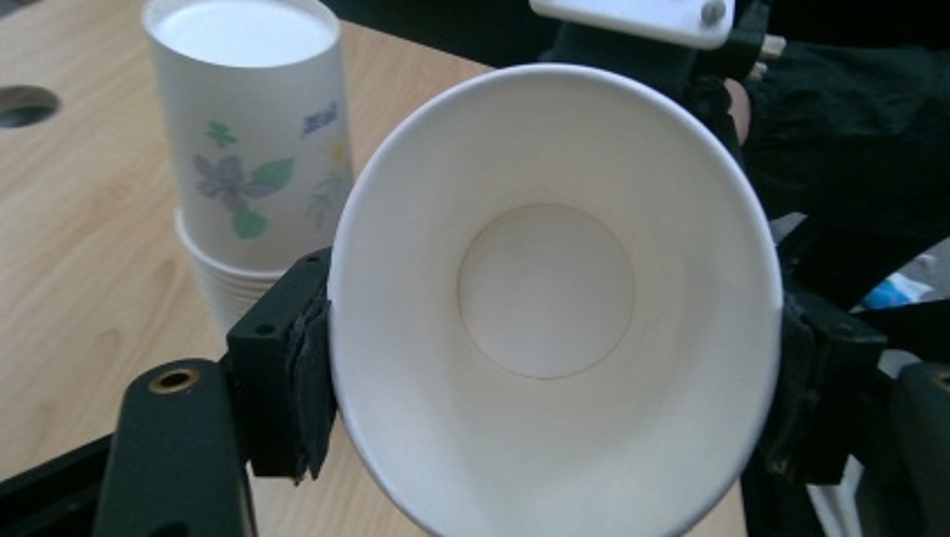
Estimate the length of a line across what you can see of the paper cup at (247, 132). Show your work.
Actual span ~ 5.4 cm
Edges: (172, 139), (346, 124)
Apparent span = sqrt((346 - 172)**2 + (139 - 124)**2) = 175 px
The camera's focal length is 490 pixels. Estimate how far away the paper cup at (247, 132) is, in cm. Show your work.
Depth = focal length * actual span / apparent span = 490 * 5.4 / 175 = 15.1 cm
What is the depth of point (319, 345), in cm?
7.6
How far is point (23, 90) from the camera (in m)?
0.35
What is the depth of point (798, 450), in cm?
7.2
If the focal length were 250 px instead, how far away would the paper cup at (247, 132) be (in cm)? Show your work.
Depth = focal length * actual span / apparent span = 250 * 5.4 / 175 = 7.7 cm
